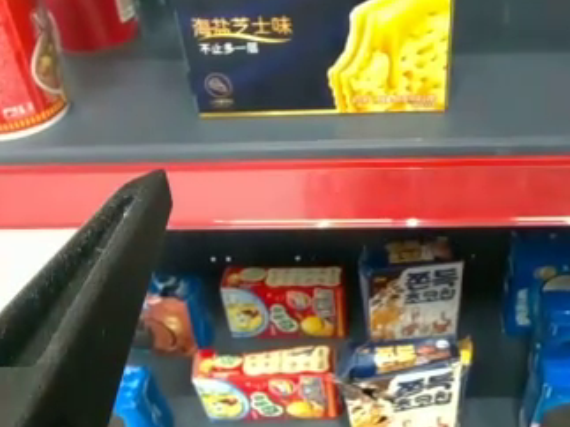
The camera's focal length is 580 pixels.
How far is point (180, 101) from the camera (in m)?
0.415
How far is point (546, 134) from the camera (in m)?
0.343
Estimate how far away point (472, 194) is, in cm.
34.4
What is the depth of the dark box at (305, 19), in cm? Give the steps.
True size ≈ 16.7 cm
Opposite edges: (177, 23), (450, 16)
Size in pixels = √((450 - 177)² + (23 - 16)²) = 273 px
Depth = focal length × true size / size in pixels = 580 × 16.7 / 273 = 35.5 cm
